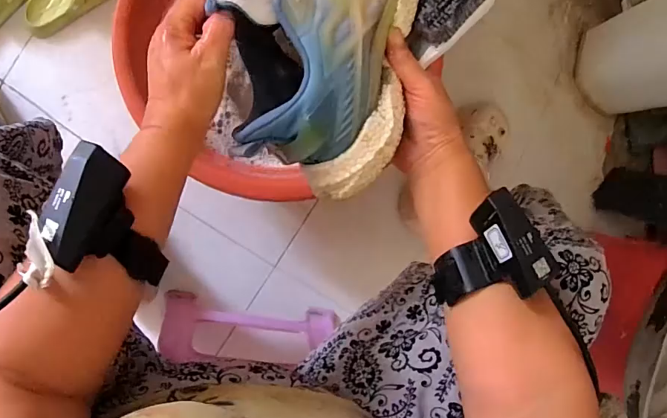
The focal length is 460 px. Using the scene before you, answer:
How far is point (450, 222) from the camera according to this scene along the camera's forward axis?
337 millimetres

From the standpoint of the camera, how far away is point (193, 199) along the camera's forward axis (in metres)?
0.697

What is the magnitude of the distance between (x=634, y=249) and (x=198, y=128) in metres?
1.052

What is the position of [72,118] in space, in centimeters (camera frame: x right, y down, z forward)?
(-44.5, -15.1, 68.1)

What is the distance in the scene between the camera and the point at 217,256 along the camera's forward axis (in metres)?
0.732

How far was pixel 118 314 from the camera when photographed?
0.892 feet

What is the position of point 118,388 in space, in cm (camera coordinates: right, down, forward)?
(-16.3, 14.5, 31.2)

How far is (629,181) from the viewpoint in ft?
3.022

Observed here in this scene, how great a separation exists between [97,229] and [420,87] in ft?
0.847

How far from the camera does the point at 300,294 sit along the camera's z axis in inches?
30.85

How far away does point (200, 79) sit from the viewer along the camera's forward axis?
0.286m

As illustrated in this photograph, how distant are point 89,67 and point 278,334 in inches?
21.65

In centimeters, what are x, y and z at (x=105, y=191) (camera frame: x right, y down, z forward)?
(-12.8, -0.8, 23.4)

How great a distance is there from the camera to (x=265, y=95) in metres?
0.370

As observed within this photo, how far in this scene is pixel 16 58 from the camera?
64.8 cm
